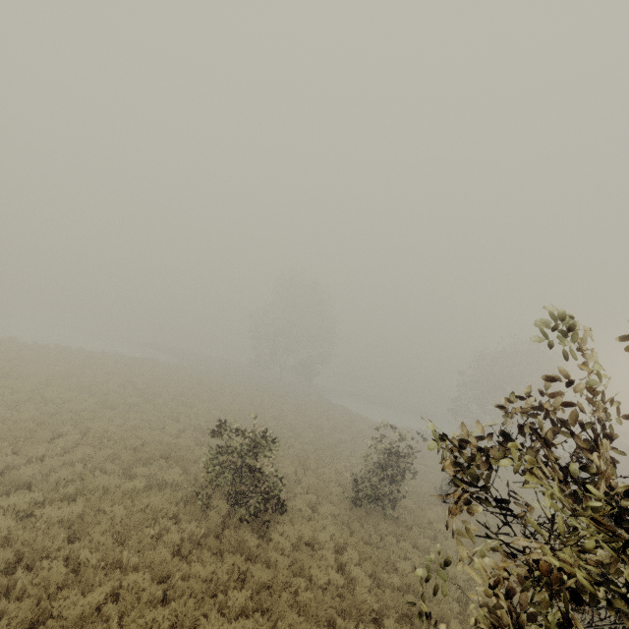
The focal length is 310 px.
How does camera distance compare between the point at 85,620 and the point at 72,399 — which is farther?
the point at 72,399

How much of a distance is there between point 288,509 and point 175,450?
584cm

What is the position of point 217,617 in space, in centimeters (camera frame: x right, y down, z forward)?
(-197, 616, 639)

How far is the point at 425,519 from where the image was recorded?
13.8 meters

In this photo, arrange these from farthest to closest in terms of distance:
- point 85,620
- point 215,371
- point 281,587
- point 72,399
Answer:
1. point 215,371
2. point 72,399
3. point 281,587
4. point 85,620

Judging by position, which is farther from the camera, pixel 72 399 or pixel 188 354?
pixel 188 354

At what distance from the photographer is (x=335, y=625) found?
7.48m

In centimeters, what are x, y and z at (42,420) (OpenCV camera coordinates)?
(-1112, 433, 1288)

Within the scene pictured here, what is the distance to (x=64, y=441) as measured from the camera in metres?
11.9

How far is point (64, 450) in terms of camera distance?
37.8 ft

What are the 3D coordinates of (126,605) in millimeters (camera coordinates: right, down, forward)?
(-3670, 5682, 6133)

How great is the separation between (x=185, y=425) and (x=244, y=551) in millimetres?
9679

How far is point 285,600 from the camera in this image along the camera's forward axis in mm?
7027

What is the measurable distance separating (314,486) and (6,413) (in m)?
13.3

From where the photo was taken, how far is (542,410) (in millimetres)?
3271

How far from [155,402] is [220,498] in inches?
423

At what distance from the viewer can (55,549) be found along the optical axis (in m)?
6.99

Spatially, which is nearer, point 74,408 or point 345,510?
point 345,510

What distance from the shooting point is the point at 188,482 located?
34.5 ft

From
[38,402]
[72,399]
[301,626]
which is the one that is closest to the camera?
[301,626]

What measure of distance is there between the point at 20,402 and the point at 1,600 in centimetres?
1051

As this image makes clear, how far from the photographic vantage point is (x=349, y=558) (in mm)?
9609
